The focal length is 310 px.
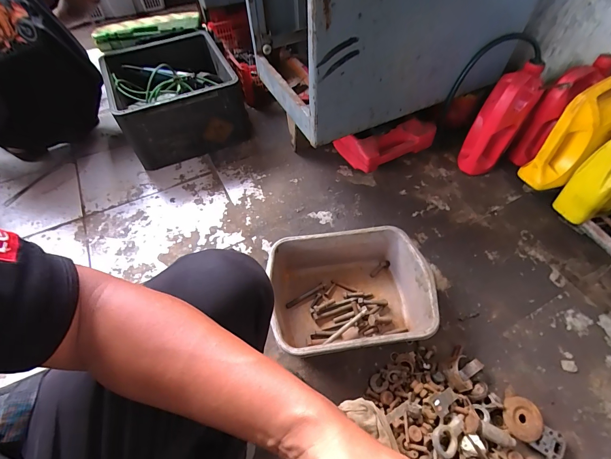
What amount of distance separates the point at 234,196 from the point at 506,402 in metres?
0.797

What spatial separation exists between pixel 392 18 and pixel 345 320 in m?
0.617

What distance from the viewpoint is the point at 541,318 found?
0.701 m

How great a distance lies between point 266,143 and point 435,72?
527 millimetres

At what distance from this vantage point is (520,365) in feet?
2.130

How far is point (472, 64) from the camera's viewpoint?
2.498 feet

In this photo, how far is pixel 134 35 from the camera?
1180mm

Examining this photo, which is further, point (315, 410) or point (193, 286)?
point (193, 286)

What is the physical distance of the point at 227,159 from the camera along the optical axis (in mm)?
1023

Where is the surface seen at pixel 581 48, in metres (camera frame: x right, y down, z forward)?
(0.673, -0.441, 0.763)

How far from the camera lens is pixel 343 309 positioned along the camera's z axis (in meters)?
0.727

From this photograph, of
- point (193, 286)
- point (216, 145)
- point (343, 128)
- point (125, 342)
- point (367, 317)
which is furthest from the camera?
point (216, 145)

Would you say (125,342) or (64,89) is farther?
(64,89)

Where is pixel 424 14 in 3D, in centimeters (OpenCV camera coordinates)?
(23.0, -41.4, 60.3)

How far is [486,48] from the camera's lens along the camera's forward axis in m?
0.736

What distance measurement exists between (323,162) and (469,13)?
50.8 centimetres

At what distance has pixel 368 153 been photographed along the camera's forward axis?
0.870 m

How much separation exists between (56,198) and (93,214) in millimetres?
127

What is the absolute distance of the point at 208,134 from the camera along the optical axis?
94.7 centimetres

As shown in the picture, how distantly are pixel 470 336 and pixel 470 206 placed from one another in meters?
0.369

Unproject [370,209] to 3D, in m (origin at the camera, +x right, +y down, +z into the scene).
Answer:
(0.185, -0.058, 0.897)

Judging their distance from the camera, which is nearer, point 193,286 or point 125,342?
point 125,342

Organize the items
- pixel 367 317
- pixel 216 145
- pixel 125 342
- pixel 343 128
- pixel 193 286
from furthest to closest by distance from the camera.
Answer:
pixel 216 145, pixel 343 128, pixel 367 317, pixel 193 286, pixel 125 342
